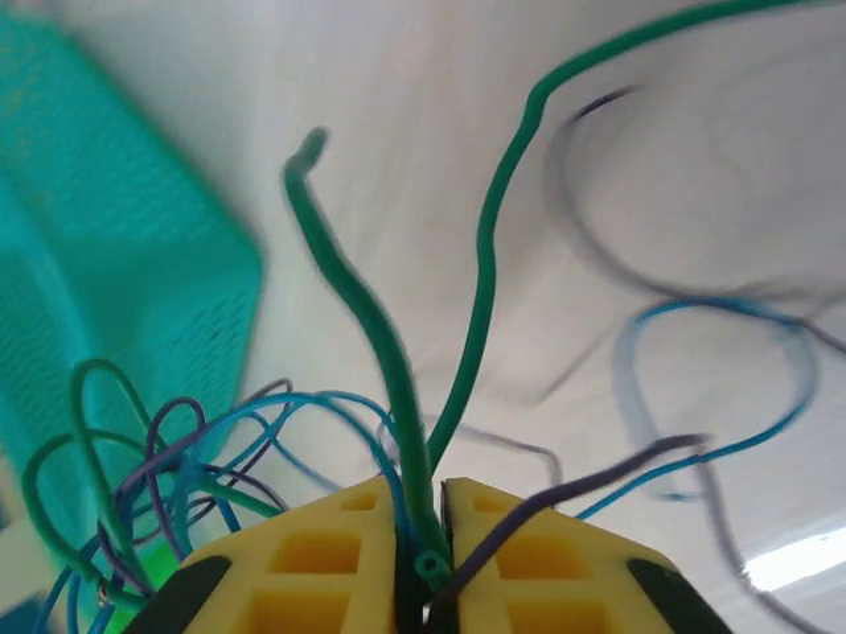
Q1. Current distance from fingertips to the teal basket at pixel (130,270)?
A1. approximately 186 millimetres

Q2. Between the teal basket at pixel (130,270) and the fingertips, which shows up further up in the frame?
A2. the teal basket at pixel (130,270)

